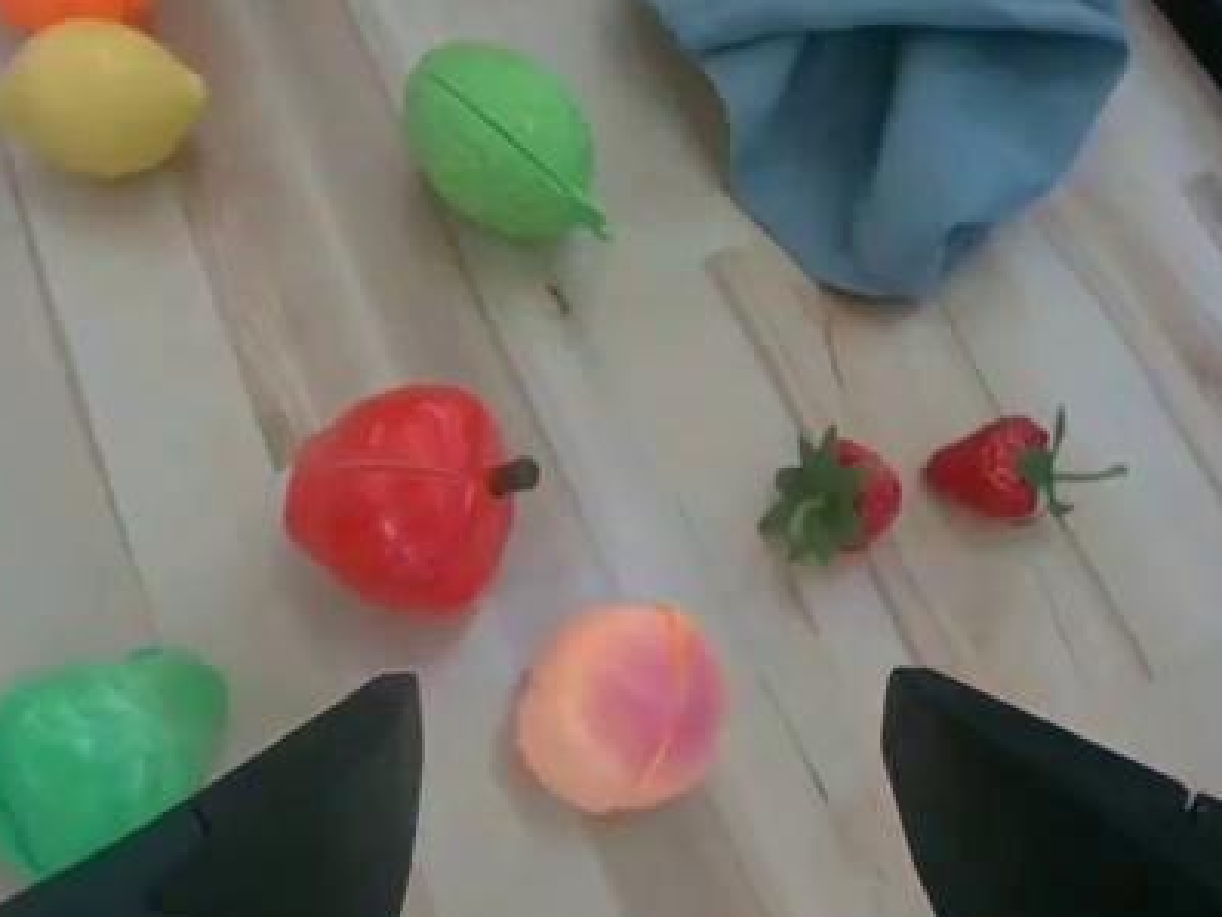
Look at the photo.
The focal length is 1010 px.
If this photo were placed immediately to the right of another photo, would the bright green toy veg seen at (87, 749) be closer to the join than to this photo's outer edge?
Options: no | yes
yes
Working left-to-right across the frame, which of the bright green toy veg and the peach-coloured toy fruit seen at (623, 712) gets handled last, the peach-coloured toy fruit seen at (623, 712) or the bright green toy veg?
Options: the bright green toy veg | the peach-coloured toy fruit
the peach-coloured toy fruit
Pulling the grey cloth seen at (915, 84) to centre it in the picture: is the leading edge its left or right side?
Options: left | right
left
